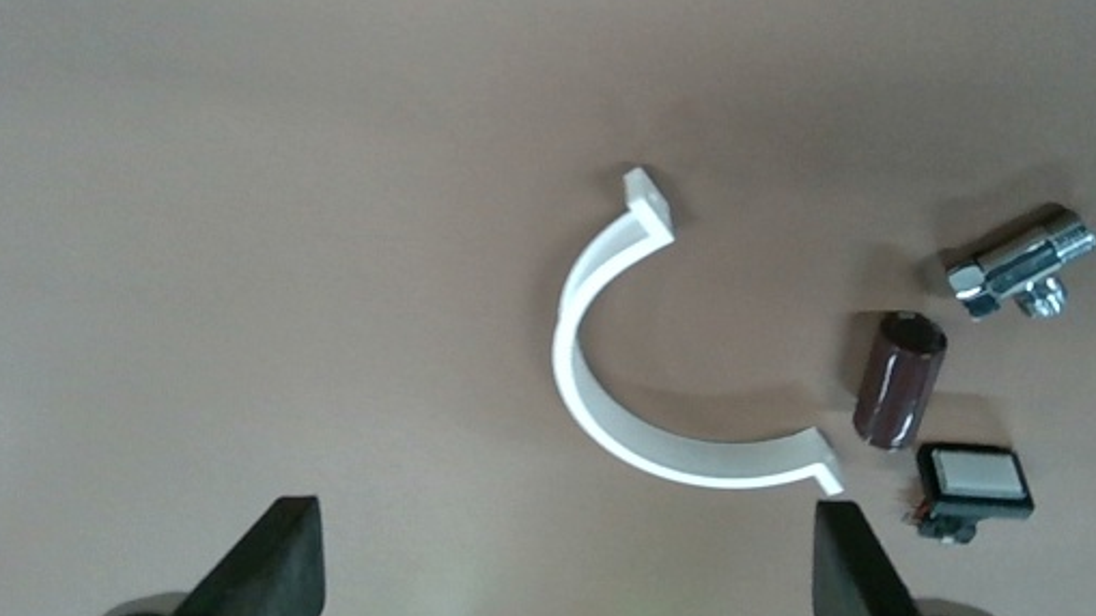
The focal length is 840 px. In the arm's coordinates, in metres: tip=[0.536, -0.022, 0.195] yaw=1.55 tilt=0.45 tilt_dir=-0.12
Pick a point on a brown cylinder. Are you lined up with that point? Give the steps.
Brown cylinder: pixel (894, 375)
Spot straight below the gripper: (614, 131)
Gap right in the picture ≈ 0.122 m
Gap up in the picture ≈ -0.107 m
Picture right, in the arm's axes = (cos(yaw), sin(yaw)) = (cos(1.55), sin(1.55)) = (0.021, 1.000)
Picture up, in the arm's axes = (-sin(yaw), cos(yaw)) = (-1.000, 0.021)
Move = gap right × picture right + gap up × picture up = 0.122 × (0.021, 1.000) + (-0.107) × (-1.000, 0.021) = (0.110, 0.120) m
New position = tip + move = (0.536, -0.022) + (0.110, 0.120) = (0.646, 0.098) m
Distance to move = √(0.110² + 0.120²) = 0.163 m
Lined up (within 0.02 m)? 0.163 ≥ 0.02, so no
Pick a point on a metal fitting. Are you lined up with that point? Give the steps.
Metal fitting: pixel (1017, 263)
Spot straight below the gripper: (614, 131)
Gap right in the picture ≈ 0.167 m
Gap up in the picture ≈ -0.055 m
Picture right, in the arm's axes = (cos(yaw), sin(yaw)) = (cos(1.55), sin(1.55)) = (0.021, 1.000)
Picture up, in the arm's axes = (-sin(yaw), cos(yaw)) = (-1.000, 0.021)
Move = gap right × picture right + gap up × picture up = 0.167 × (0.021, 1.000) + (-0.055) × (-1.000, 0.021) = (0.059, 0.166) m
New position = tip + move = (0.536, -0.022) + (0.059, 0.166) = (0.595, 0.144) m
Distance to move = √(0.059² + 0.166²) = 0.176 m
Lined up (within 0.02 m)? 0.176 ≥ 0.02, so no
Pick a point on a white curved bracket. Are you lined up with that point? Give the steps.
White curved bracket: pixel (616, 425)
Spot straight below the gripper: (614, 131)
Gap right in the picture ≈ -0.002 m
Gap up in the picture ≈ -0.153 m
Picture right, in the arm's axes = (cos(yaw), sin(yaw)) = (cos(1.55), sin(1.55)) = (0.021, 1.000)
Picture up, in the arm's axes = (-sin(yaw), cos(yaw)) = (-1.000, 0.021)
Move = gap right × picture right + gap up × picture up = -0.002 × (0.021, 1.000) + (-0.153) × (-1.000, 0.021) = (0.153, -0.005) m
New position = tip + move = (0.536, -0.022) + (0.153, -0.005) = (0.689, -0.027) m
Distance to move = √(0.153² + (-0.005)²) = 0.153 m
Lined up (within 0.02 m)? 0.153 ≥ 0.02, so no
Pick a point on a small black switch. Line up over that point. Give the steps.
Small black switch: pixel (972, 481)
Spot straight below the gripper: (614, 131)
Gap right in the picture ≈ 0.173 m
Gap up in the picture ≈ -0.181 m
Picture right, in the arm's axes = (cos(yaw), sin(yaw)) = (cos(1.55), sin(1.55)) = (0.021, 1.000)
Picture up, in the arm's axes = (-sin(yaw), cos(yaw)) = (-1.000, 0.021)
Move = gap right × picture right + gap up × picture up = 0.173 × (0.021, 1.000) + (-0.181) × (-1.000, 0.021) = (0.185, 0.169) m
New position = tip + move = (0.536, -0.022) + (0.185, 0.169) = (0.721, 0.147) m
Distance to move = √(0.185² + 0.169²) = 0.251 m
Lined up before the move (within 0.02 m)? 0.251 ≥ 0.02, so no
